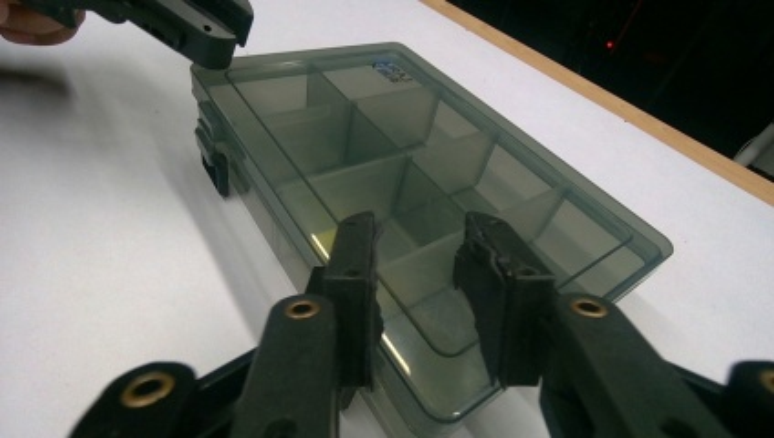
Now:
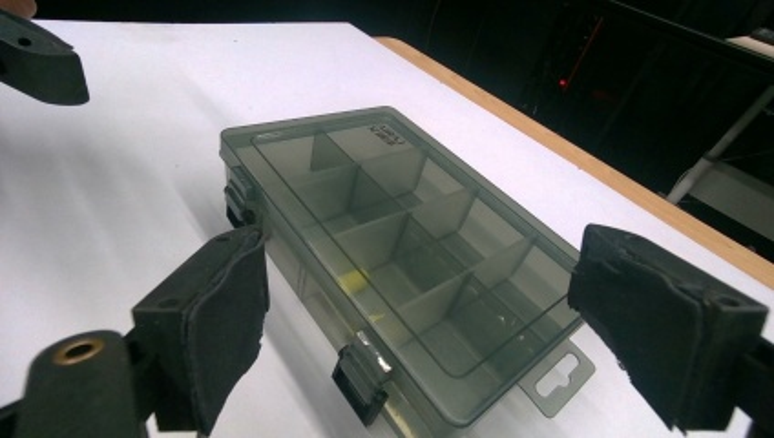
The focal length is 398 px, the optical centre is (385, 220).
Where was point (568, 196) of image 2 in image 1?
[612, 150]
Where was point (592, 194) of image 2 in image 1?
[641, 149]
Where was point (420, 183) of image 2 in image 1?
[432, 131]
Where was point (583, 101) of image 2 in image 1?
[632, 63]
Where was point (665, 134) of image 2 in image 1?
[728, 97]
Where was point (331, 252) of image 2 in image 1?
[302, 198]
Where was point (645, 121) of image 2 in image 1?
[704, 83]
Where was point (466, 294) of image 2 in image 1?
hidden
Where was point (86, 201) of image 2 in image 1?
[49, 148]
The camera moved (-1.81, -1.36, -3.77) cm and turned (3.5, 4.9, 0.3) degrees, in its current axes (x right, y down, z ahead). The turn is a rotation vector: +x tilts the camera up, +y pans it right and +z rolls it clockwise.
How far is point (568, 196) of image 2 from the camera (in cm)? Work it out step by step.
Match in image 1: (612, 150)
Lens distortion: small
With the camera's turn undone = (612, 150) rotated by (-3.5, -4.9, -0.3) degrees = (567, 176)
Shift in y = 176 - 196 = -20 px
Pixels from centre = 176 - 220 = -44 px
Depth = (focal length · move down - pixels from centre · move ahead) / shift = (398 · (-1.36) - (-44) · (-3.77)) / (-20) = (-541.28 - 165.88) / (-20) = -707.16 / (-20) = 35.4 cm
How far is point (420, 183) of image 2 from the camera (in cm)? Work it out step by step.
Match in image 1: (432, 131)
Lens distortion: small
With the camera's turn undone = (432, 131) rotated by (-3.5, -4.9, -0.3) degrees = (397, 157)
Shift in y = 157 - 183 = -26 px
Pixels from centre = 157 - 220 = -63 px
Depth = (focal length · move down - pixels from centre · move ahead) / shift = (398 · (-1.36) - (-63) · (-3.77)) / (-26) = (-541.28 - 237.51) / (-26) = -778.79 / (-26) = 30.0 cm
